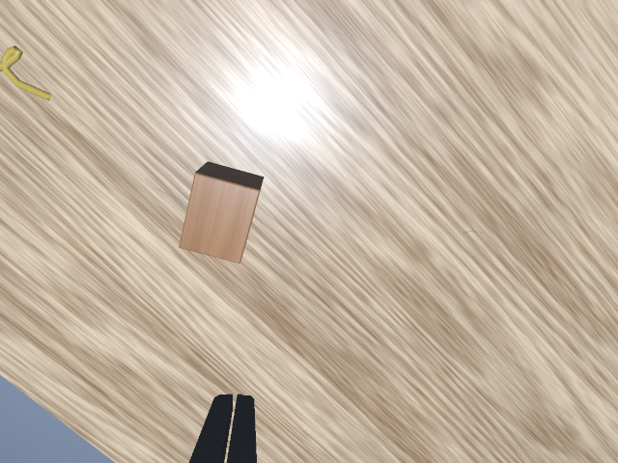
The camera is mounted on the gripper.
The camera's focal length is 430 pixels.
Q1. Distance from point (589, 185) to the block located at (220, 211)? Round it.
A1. 20 centimetres

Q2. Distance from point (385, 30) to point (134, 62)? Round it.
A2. 13 centimetres

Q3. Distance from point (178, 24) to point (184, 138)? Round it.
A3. 6 centimetres

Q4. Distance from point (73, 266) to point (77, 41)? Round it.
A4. 13 centimetres

